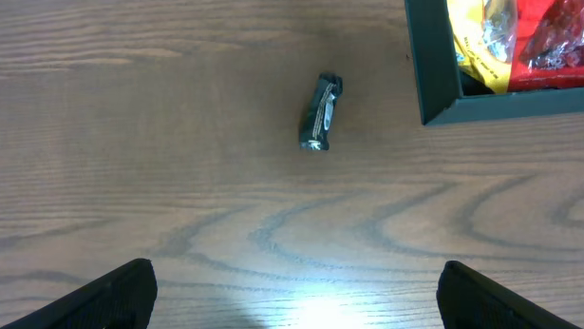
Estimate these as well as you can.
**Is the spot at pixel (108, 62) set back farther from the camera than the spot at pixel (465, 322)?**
yes

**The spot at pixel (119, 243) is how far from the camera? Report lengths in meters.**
Depth: 0.331 m.

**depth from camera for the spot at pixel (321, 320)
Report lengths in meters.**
Maybe 0.306 m.

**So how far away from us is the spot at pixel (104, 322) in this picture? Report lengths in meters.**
The depth is 0.073 m.

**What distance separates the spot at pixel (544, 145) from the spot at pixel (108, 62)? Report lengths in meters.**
Just about 0.494 m.

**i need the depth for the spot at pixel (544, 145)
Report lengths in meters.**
The spot at pixel (544, 145) sits about 0.317 m away.

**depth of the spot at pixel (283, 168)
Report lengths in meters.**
It's about 0.332 m away.

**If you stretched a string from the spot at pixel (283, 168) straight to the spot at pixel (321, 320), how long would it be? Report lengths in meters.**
Roughly 0.159 m.

